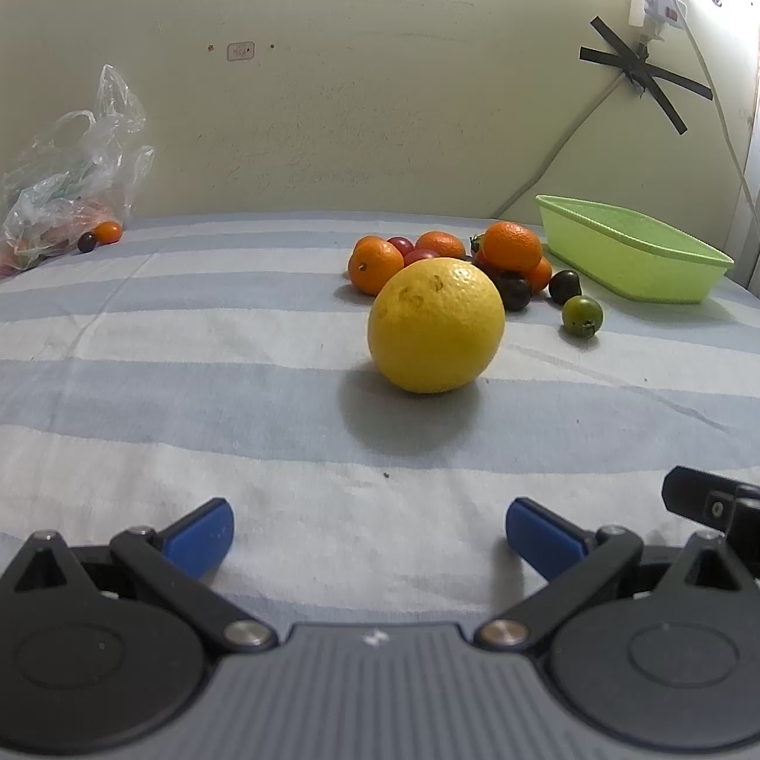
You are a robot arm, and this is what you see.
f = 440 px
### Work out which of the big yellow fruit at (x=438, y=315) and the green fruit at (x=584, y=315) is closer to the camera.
Should be the big yellow fruit.

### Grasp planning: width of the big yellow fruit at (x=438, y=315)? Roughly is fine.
Something like 60 mm.

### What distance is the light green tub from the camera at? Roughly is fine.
Close to 280 mm.

